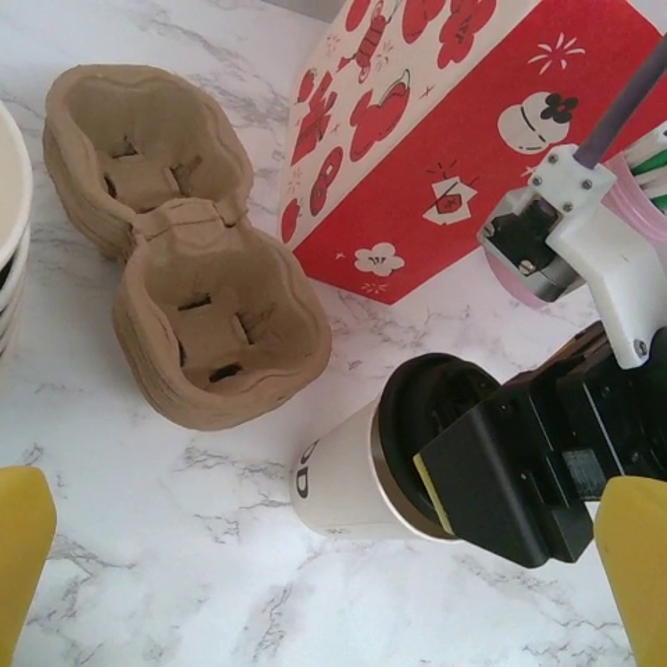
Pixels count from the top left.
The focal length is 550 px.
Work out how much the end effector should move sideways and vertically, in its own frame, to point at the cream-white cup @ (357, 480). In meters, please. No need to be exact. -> 0.01 to the right, 0.12 down
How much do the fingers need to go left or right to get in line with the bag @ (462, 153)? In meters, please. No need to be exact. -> 0.08 to the right
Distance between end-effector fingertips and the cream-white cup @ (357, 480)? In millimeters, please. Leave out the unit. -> 178
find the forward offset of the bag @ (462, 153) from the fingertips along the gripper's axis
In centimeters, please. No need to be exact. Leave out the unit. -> 25
